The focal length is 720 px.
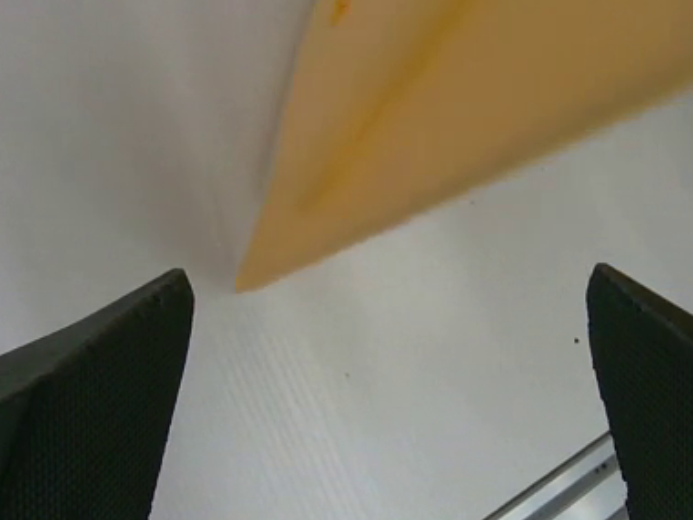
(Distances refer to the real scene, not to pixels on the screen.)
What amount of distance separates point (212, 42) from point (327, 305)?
0.530 feet

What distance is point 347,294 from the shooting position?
405mm

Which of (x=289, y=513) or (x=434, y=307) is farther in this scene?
(x=434, y=307)

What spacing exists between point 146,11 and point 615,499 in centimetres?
40.4

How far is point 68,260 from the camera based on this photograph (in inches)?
13.83

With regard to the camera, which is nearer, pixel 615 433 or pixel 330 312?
pixel 615 433

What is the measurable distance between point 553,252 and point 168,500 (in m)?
0.276

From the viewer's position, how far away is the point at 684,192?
0.531 m

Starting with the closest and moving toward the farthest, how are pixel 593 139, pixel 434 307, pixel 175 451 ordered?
pixel 175 451 → pixel 434 307 → pixel 593 139

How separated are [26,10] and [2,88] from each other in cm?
4.5

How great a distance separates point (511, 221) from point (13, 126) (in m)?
0.292

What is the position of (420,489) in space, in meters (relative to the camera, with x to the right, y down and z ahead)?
(0.041, 0.125, 0.401)

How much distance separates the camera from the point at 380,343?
407mm

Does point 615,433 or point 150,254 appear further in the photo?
point 150,254

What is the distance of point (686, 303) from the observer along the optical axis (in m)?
0.508

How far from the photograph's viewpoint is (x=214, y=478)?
1.180ft

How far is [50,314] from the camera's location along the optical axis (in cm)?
34.4

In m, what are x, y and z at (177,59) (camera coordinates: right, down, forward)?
(-0.093, -0.111, 0.391)

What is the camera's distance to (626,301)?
12.1 cm

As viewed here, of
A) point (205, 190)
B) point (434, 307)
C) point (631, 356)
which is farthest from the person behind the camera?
point (434, 307)

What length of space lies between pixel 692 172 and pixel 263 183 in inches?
13.65

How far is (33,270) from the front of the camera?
1.131ft

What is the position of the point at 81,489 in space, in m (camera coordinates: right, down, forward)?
(-0.036, 0.031, 0.103)
